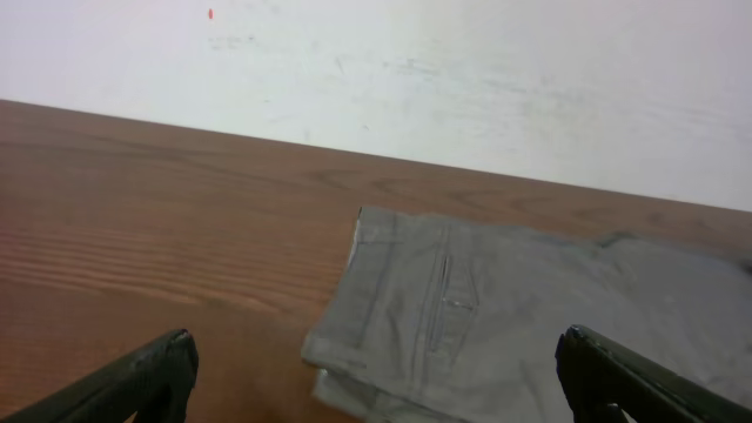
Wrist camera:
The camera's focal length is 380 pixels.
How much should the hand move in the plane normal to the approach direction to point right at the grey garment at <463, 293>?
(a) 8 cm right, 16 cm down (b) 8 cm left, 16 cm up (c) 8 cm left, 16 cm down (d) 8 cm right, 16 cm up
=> (a) 8 cm right, 16 cm down
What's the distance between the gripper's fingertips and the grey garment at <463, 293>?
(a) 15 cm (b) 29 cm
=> (b) 29 cm
